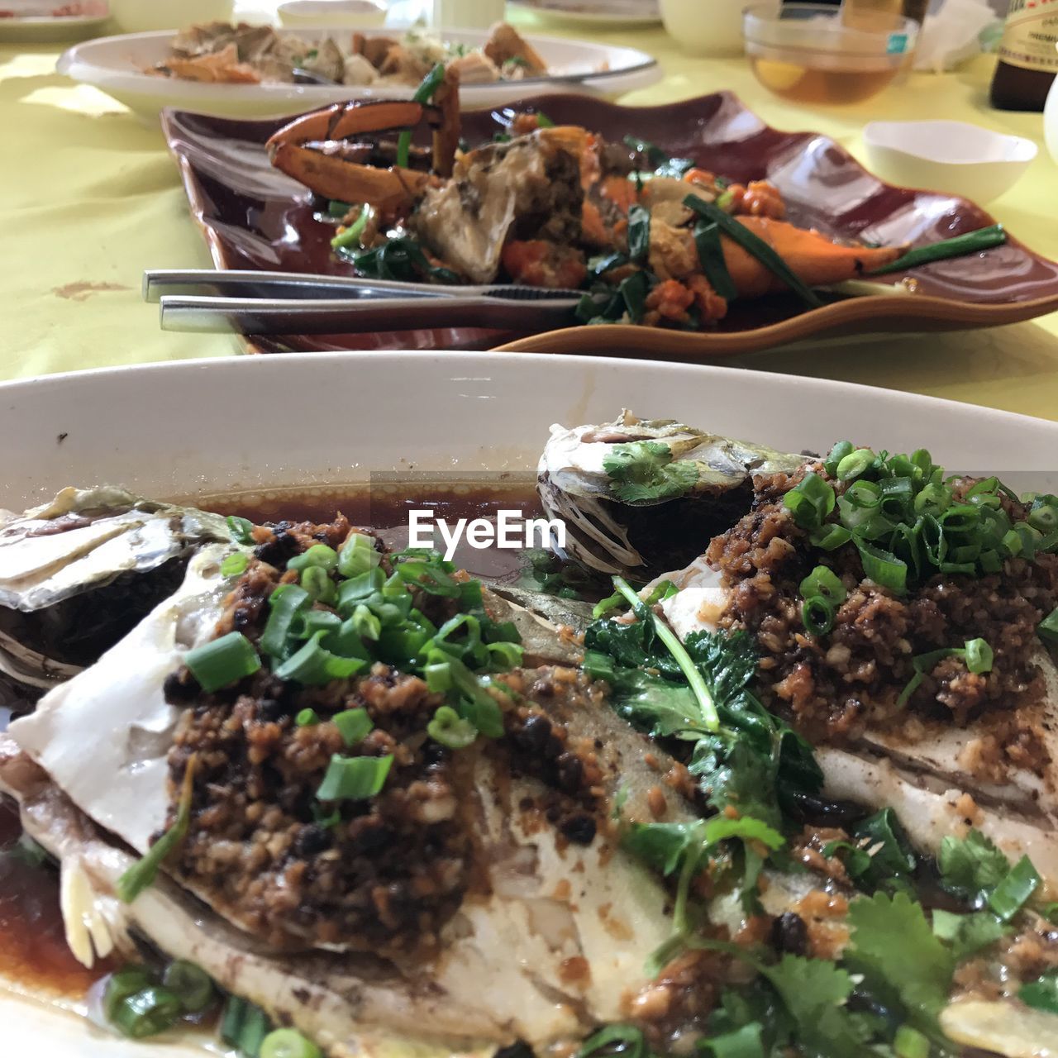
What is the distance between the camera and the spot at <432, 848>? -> About 40.7cm.
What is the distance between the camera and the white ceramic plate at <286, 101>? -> About 81.2cm.
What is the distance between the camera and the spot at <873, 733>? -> About 45.8cm.
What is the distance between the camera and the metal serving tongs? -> About 58.5cm.
